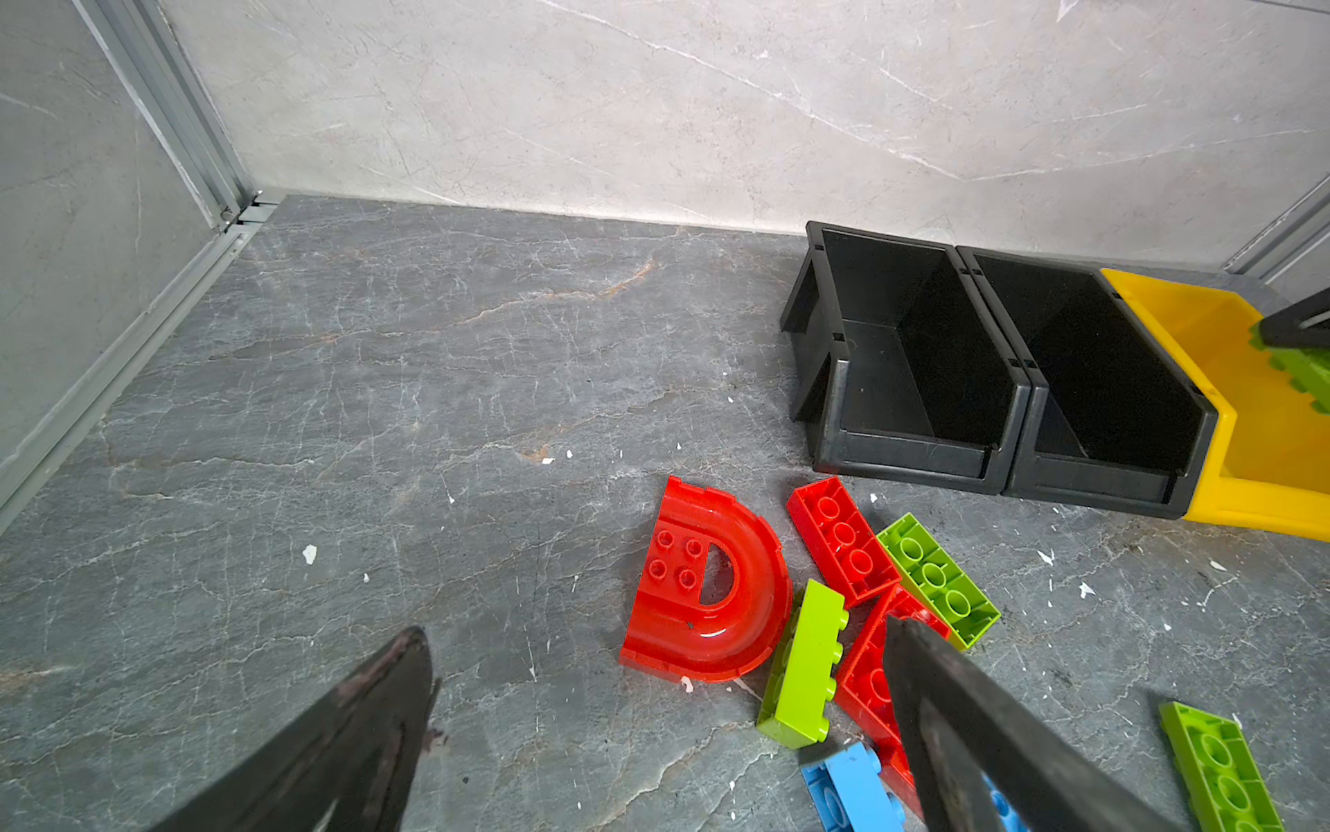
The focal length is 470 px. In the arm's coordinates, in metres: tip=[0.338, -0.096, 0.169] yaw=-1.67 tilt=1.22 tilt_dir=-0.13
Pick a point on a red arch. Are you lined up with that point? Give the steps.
Red arch: at (708, 583)
Going straight down, the gripper lands at: (623, 773)
Gap right in the picture ≈ 0.043 m
Gap up in the picture ≈ 0.081 m
Picture right, in the arm's axes = (cos(yaw), sin(yaw)) = (cos(-1.67), sin(-1.67)) = (-0.099, -0.995)
Picture up, in the arm's axes = (-sin(yaw), cos(yaw)) = (0.995, -0.099)
Move = gap right * picture right + gap up * picture up = 0.043 * (-0.099, -0.995) + 0.081 * (0.995, -0.099) = (0.076, -0.051) m
Goal = tip + move = (0.338, -0.096) + (0.076, -0.051) = (0.414, -0.147) m
Distance to move = sqrt(0.076^2 + (-0.051)^2) = 0.092 m
Lined up (within 0.02 m)? 0.092 >= 0.02, so no
